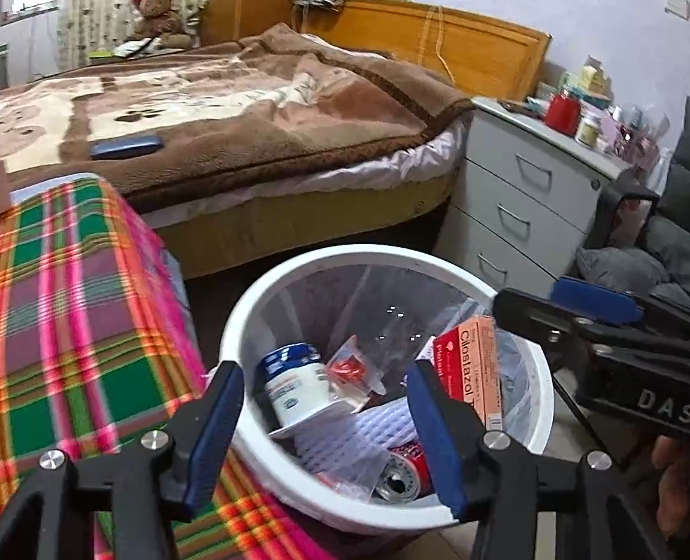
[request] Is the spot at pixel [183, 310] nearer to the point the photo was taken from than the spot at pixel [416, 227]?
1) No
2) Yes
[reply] 2
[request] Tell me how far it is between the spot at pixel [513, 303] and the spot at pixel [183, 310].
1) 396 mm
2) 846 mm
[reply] 1
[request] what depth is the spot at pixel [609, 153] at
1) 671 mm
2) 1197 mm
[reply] 1
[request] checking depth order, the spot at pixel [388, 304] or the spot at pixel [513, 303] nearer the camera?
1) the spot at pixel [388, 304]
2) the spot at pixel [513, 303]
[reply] 2
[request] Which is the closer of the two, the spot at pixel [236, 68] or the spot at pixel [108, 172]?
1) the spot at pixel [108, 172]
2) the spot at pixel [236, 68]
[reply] 1
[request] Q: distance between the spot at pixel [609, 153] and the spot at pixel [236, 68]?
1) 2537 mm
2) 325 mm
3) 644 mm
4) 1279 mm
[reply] 4
